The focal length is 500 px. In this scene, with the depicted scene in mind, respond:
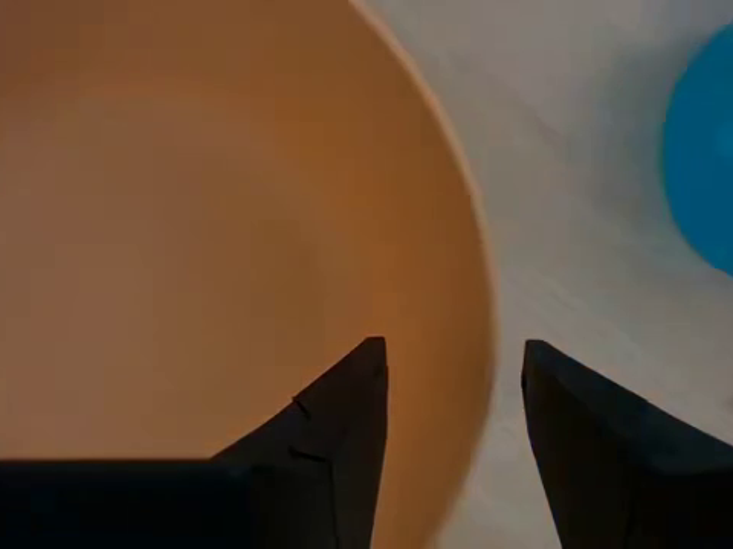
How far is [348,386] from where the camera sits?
0.080 m

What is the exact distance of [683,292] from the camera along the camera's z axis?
0.601 feet

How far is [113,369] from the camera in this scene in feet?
0.510

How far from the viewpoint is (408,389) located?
148 millimetres

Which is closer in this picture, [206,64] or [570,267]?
[206,64]

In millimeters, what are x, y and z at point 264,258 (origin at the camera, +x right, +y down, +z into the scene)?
(-32, -5, 159)

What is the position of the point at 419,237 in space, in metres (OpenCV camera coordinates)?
(0.016, -0.011, 0.148)

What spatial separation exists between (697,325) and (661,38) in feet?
0.360

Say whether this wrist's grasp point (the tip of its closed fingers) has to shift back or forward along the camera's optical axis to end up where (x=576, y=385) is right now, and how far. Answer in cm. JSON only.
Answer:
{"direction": "back", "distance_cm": 3.0}

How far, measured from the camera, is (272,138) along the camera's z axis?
0.155m

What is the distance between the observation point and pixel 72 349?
153 millimetres

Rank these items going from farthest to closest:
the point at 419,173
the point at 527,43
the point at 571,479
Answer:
the point at 527,43
the point at 419,173
the point at 571,479

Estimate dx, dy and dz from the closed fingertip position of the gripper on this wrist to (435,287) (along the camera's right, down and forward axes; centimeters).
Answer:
(0.3, -1.5, 3.8)

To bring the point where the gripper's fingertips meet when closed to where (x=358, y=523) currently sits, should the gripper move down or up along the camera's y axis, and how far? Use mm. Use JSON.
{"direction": "down", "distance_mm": 19}

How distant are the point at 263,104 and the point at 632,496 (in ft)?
0.450

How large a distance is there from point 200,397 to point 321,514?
11.4 centimetres

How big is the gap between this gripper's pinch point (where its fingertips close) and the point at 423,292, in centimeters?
4.2

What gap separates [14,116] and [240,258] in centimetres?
7.3

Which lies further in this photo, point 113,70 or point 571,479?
point 113,70

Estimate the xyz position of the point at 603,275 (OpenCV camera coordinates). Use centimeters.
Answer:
(8.8, 0.0, 17.7)

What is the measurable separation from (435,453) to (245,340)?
0.226 ft

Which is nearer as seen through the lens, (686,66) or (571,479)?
(571,479)

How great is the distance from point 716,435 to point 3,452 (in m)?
0.254

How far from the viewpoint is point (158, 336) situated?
15.7 centimetres

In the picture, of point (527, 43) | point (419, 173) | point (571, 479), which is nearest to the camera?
point (571, 479)

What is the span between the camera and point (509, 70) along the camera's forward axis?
0.544 feet

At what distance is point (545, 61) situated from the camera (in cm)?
16.7
